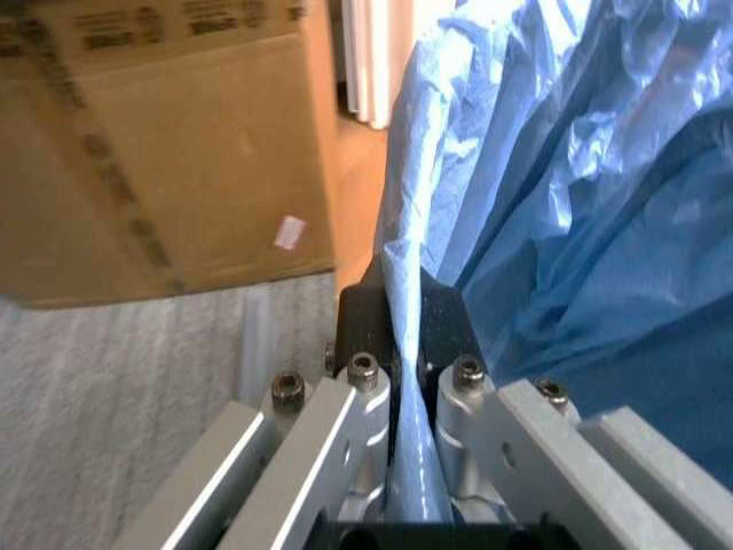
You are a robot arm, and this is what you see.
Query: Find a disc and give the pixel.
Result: no disc in this image
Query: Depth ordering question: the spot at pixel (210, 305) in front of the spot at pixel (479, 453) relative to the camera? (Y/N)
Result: N
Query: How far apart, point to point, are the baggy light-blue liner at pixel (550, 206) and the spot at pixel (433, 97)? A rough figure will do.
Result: 11 cm
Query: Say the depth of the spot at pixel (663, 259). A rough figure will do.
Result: 20 cm
